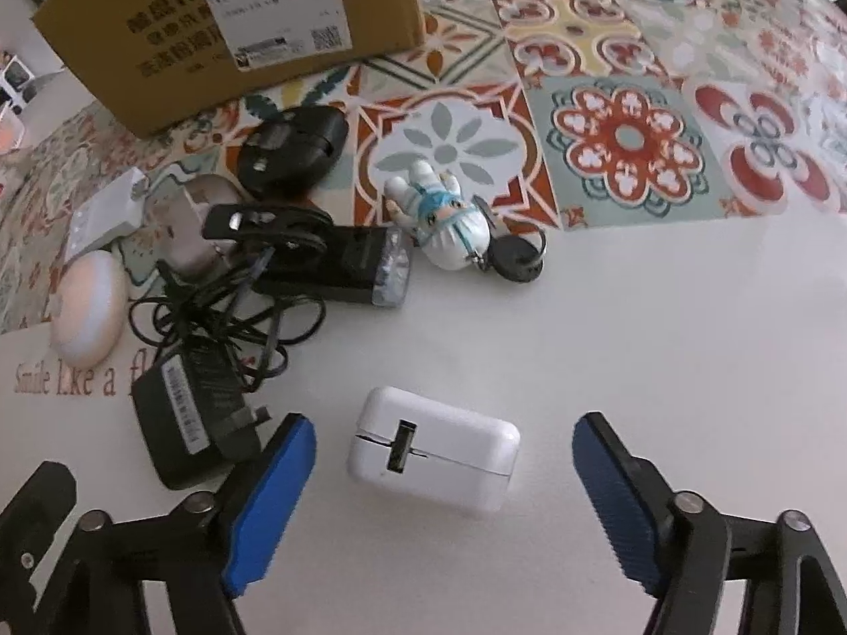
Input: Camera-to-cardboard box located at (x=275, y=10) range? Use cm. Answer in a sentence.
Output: The cardboard box located at (x=275, y=10) sits about 16.8 cm away.
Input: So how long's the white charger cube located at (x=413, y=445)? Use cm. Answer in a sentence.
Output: I make the white charger cube located at (x=413, y=445) about 4.2 cm.
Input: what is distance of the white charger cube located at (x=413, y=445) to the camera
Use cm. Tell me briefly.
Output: 10.2 cm.
